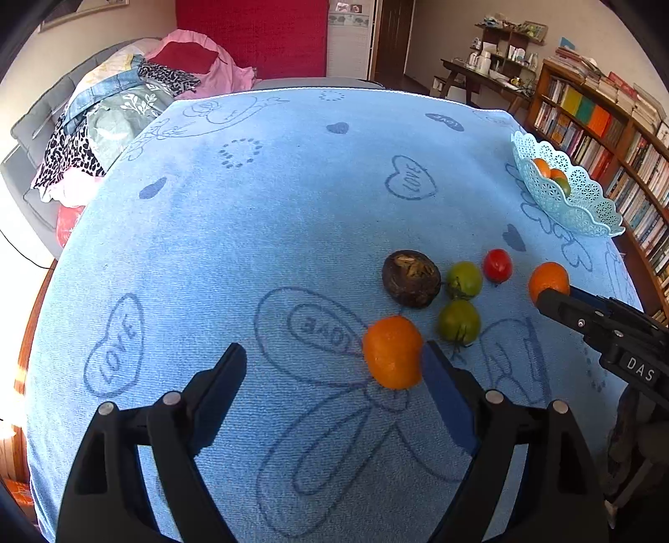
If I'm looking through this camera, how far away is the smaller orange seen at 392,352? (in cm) 12.1 centimeters
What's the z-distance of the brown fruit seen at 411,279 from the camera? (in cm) 15.5 centimeters
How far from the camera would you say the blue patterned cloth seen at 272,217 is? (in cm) 19.9 centimeters
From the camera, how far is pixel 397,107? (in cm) 37.2 centimeters
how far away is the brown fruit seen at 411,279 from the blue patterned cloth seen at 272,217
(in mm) 117 millimeters
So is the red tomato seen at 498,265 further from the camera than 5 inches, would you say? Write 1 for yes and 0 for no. 1
